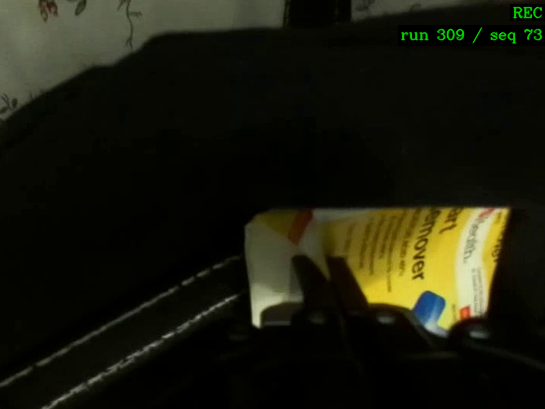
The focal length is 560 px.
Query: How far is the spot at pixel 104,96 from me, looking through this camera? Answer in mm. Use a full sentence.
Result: From where the picture was taken, the spot at pixel 104,96 is about 157 mm away.
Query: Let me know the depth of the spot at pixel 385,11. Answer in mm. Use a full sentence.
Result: From the viewpoint of this photo, the spot at pixel 385,11 is 260 mm away.
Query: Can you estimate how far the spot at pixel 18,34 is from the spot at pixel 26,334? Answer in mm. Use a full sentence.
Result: The spot at pixel 26,334 and the spot at pixel 18,34 are 129 mm apart.
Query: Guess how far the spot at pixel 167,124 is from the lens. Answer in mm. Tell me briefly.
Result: The spot at pixel 167,124 sits 153 mm from the camera.
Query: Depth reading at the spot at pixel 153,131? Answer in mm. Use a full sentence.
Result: As far as I can tell, the spot at pixel 153,131 is 153 mm from the camera.
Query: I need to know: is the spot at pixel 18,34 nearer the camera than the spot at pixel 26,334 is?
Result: No.
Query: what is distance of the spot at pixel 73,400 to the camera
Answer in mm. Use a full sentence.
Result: The picture puts the spot at pixel 73,400 at a depth of 173 mm.
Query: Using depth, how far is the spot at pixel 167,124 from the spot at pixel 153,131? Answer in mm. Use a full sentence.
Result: Going straight from the spot at pixel 167,124 to the spot at pixel 153,131 covers 5 mm.
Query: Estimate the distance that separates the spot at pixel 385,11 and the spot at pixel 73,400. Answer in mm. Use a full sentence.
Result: Measured point to point, the spot at pixel 385,11 and the spot at pixel 73,400 are 206 mm apart.
